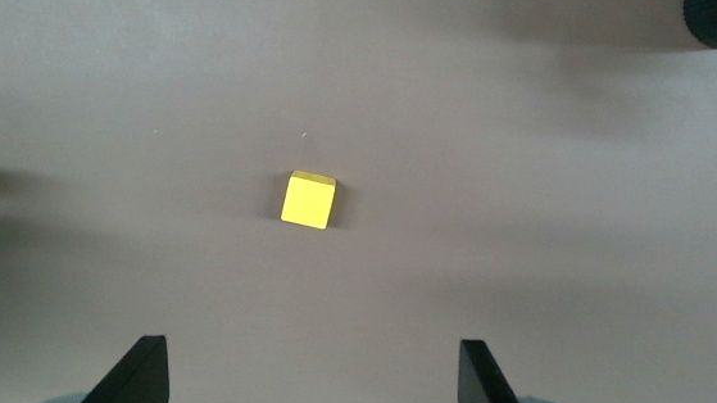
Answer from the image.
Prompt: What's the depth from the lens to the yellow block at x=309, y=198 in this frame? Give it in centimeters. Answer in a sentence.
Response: The yellow block at x=309, y=198 is at a depth of 53.4 centimeters.

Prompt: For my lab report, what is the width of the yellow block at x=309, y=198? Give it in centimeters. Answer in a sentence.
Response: The true width of the yellow block at x=309, y=198 is 4.8 centimeters.

